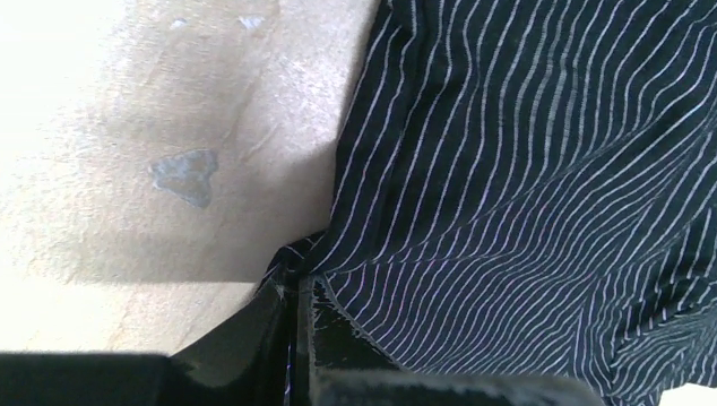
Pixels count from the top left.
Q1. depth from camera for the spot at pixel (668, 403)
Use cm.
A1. 32.2

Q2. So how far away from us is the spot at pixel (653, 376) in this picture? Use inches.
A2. 10.6

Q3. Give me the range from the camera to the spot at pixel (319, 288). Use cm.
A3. 12.0

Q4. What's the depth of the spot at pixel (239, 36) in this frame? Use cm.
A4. 10.4

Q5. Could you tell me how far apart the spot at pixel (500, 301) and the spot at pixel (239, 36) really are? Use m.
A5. 0.139

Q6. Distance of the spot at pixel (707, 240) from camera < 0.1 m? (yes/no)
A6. no

